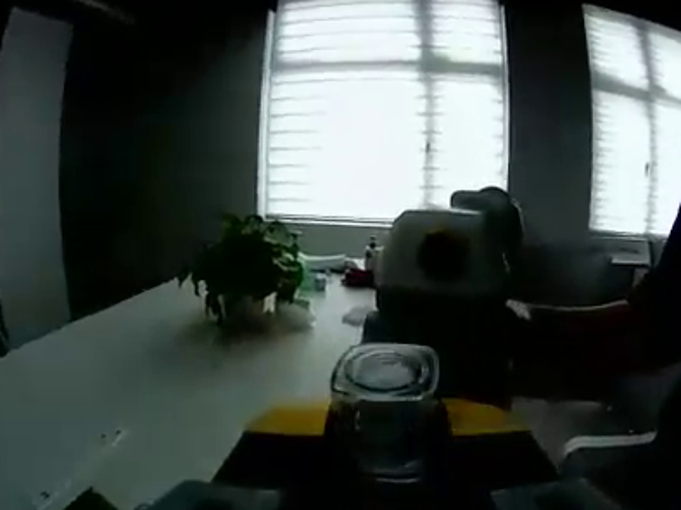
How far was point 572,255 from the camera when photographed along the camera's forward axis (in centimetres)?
219.0

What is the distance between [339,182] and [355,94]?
0.643m

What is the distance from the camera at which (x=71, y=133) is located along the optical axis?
7.521ft

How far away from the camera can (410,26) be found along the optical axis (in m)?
2.195

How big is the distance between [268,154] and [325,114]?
517 millimetres

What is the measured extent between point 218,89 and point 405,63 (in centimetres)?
140.9

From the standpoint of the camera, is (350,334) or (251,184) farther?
(251,184)

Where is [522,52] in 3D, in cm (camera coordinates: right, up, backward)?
(124.1, 139.8, -201.2)

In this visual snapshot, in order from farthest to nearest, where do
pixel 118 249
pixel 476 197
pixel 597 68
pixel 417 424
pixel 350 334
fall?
pixel 118 249 → pixel 597 68 → pixel 350 334 → pixel 476 197 → pixel 417 424

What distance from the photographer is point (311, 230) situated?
259.2cm

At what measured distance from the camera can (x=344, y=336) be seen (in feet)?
3.559

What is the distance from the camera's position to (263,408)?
0.716 metres

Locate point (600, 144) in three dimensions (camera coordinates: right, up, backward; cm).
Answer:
(184.3, 77.6, -202.9)

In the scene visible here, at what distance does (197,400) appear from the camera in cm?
72.1

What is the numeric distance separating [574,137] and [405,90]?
1250 millimetres

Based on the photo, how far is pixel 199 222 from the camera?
2.700 meters

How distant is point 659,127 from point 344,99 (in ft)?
8.152

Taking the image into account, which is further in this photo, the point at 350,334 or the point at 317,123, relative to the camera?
the point at 317,123

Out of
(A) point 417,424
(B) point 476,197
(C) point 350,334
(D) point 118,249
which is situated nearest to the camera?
(A) point 417,424

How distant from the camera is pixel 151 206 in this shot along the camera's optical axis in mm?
2729

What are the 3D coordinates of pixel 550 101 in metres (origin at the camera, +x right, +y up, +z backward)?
(1.429, 1.052, -2.042)

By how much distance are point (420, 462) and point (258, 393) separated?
2.458 feet

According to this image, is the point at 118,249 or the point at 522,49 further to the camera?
the point at 118,249
